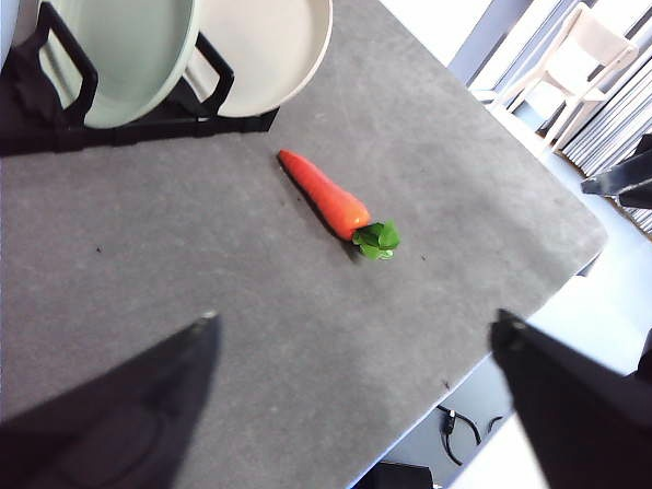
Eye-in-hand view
<question>What tool-frame translation puts the tip on the rack seen at 35,123 (meters)? Digits only. Positive means right and up and forward.</question>
<answer>-0.276, +0.006, +0.316</answer>
<question>Which way should the end effector shift to line up with the carrot seen at 341,209, left or right?</question>
<answer>left</answer>
<question>From this vantage point, how far off is the carrot seen at 341,209 (meters)? Digits only.</question>
<answer>0.524</answer>
